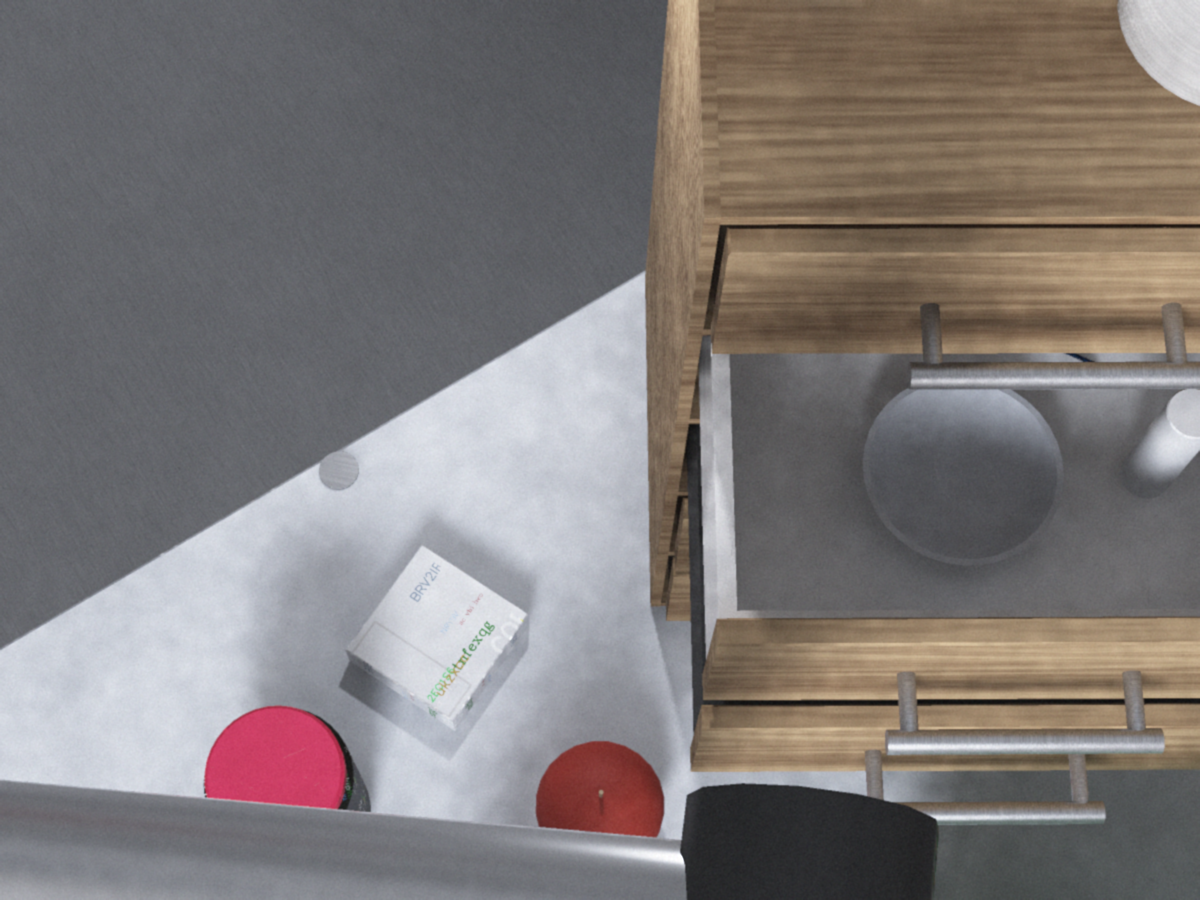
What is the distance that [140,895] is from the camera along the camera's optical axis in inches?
26.64

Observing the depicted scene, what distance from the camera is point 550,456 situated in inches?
53.58

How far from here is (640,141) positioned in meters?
2.209

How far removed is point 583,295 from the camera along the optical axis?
7.053 feet

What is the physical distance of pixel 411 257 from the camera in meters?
2.161

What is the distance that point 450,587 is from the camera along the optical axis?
1302mm

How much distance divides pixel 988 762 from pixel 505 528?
404mm

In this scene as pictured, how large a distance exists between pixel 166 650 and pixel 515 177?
3.231 ft

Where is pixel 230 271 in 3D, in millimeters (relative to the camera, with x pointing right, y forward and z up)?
(-376, 2153, 181)

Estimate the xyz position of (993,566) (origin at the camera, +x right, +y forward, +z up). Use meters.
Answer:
(0.183, 0.986, -0.054)

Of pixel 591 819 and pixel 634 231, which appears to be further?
pixel 634 231

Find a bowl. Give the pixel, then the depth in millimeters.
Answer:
(963, 473), 997 millimeters

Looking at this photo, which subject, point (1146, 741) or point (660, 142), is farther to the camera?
point (660, 142)

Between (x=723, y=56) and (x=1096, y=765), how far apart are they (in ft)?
1.425

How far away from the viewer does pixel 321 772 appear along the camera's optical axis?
1154 millimetres

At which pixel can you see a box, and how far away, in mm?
(438,637), 1292 mm

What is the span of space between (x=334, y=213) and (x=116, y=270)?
0.228 m

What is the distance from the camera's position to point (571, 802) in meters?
1.219
